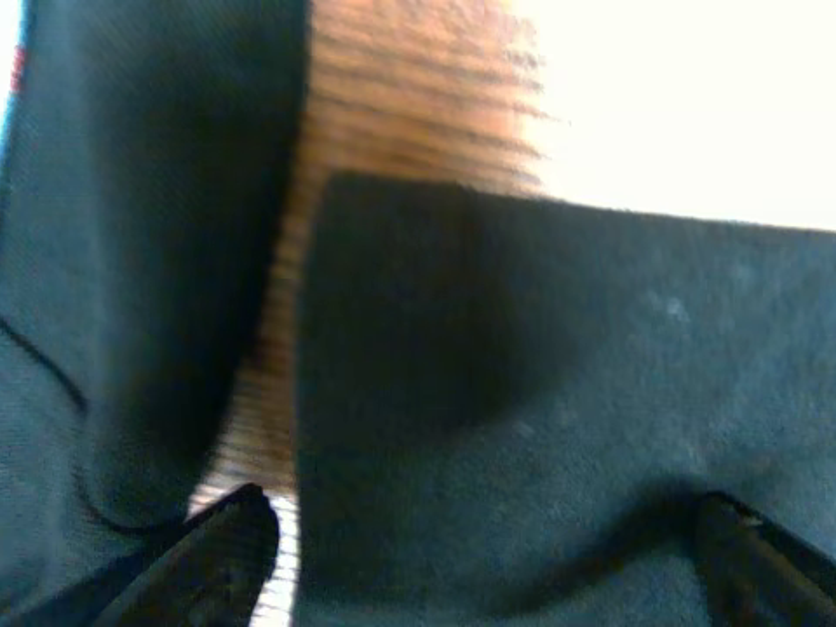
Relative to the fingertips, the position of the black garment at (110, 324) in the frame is higher.
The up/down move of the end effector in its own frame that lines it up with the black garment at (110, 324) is 1.4 inches up.
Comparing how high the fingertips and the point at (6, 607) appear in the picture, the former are higher.
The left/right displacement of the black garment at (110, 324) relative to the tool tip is 2.1 inches left.
